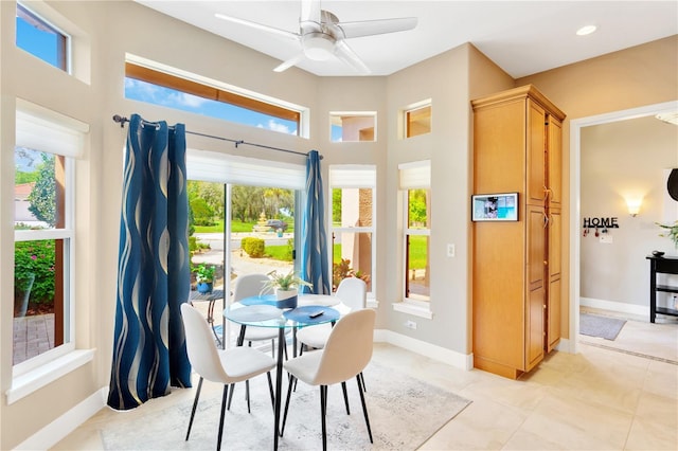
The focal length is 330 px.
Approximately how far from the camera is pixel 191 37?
9.62 feet

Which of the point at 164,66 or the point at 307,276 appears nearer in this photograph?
the point at 164,66

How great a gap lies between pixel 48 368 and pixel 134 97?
2.09m

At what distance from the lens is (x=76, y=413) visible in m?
2.25

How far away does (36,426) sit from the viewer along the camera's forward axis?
1.98 m

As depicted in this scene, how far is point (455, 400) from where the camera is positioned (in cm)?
261

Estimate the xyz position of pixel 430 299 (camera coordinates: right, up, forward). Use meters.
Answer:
(0.98, -0.79, 3.51)

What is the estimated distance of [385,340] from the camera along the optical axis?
13.0 feet

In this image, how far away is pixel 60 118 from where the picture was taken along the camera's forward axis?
213 centimetres

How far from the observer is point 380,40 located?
311 centimetres

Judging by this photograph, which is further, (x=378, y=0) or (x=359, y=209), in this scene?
(x=359, y=209)

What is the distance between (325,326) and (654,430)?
2.47 metres

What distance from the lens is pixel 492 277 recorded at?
316 cm

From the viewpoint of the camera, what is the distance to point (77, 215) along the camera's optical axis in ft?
7.93

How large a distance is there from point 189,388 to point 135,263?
1.16 metres

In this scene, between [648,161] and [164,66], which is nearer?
[164,66]

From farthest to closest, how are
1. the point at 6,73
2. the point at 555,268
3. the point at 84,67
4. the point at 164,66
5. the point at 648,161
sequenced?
the point at 648,161, the point at 555,268, the point at 164,66, the point at 84,67, the point at 6,73

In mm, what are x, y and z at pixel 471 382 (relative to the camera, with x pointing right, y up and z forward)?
(1191, -1409, 2936)

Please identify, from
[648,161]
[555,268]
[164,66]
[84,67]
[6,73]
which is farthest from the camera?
[648,161]

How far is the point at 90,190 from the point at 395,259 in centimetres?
296

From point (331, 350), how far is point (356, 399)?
40.4 inches

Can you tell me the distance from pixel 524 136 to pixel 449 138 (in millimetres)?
682

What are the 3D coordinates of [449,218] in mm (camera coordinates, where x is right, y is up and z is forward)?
(1130, 70, 3346)
